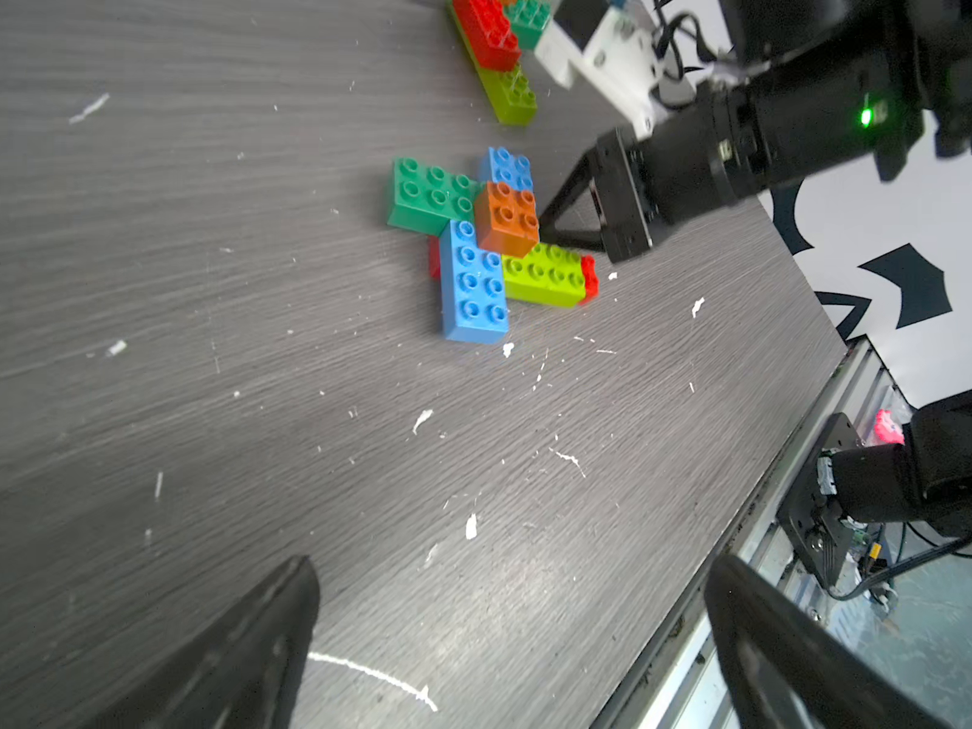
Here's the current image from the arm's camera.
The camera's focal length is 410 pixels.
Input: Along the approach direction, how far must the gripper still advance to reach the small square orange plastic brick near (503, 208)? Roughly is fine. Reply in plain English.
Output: 8 inches more.
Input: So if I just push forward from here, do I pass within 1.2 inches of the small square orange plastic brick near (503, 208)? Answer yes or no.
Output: No.
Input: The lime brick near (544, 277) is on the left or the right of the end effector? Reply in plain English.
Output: It's right for the lime brick near (544, 277).
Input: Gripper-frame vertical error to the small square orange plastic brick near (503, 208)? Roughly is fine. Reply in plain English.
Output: Go 2 inches up.
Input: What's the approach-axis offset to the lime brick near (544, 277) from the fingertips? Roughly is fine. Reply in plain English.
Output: Roughly 8 inches ahead of the tips.
